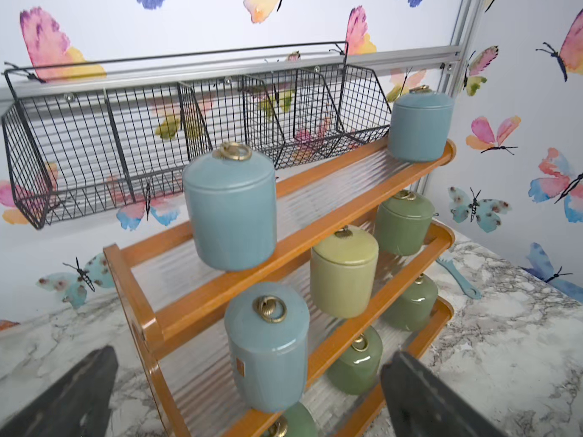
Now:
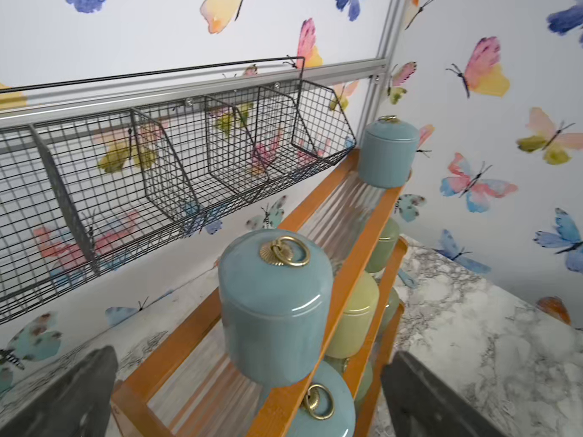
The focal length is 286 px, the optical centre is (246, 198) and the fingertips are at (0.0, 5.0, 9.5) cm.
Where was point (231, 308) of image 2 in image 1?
[188, 193]
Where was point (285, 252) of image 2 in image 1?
[231, 152]
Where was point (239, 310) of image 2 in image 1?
[192, 191]
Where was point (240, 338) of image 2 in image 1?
[195, 219]
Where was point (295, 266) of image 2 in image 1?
[237, 160]
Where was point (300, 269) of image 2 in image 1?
[241, 162]
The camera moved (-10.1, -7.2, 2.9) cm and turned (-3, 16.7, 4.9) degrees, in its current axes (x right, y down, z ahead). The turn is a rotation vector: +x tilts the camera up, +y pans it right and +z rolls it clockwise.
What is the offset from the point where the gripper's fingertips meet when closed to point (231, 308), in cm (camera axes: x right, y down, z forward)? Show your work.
Match in image 1: (188, 193)
Lens distortion: small
With the camera's turn undone = (188, 193) rotated by (3, -16.7, -4.9) degrees = (92, 186)
Parallax in x = 92 - 231 = -139 px
Pixels from centre = 92 - 246 = -154 px
Depth = (focal length · move right - pixels from centre · move ahead) / parallax = (286 · (-10.1) - (-154) · 2.9) / (-139) = (-2888.6 - (-446.6)) / (-139) = -2442 / (-139) = 17.6 cm
Right of the camera ≈ -1.0 cm
Down from the camera ≈ 6.3 cm
From the fingertips = (right, down, depth) - fingertips = (-1.0, 6.3, 17.6) - (0.0, 5.0, 9.5) = (-1.0, 1.3, 8.1) cm
Between the fingers? no
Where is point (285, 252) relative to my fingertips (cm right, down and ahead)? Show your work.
Match in image 1: (231, 152)
Lens distortion: small
With the camera's turn undone = (231, 152) rotated by (3, -16.7, -4.9) degrees = (138, 138)
Parallax in x = 138 - 285 = -147 px
Pixels from centre = 138 - 246 = -108 px
Depth = (focal length · move right - pixels from centre · move ahead) / parallax = (286 · (-10.1) - (-108) · 2.9) / (-147) = (-2888.6 - (-313.2)) / (-147) = -2575.4 / (-147) = 17.5 cm
Right of the camera ≈ 2.3 cm
Down from the camera ≈ 3.1 cm
From the fingertips = (right, down, depth) - fingertips = (2.3, 3.1, 17.5) - (0.0, 5.0, 9.5) = (2.3, -1.9, 8.0) cm
Between the fingers? no
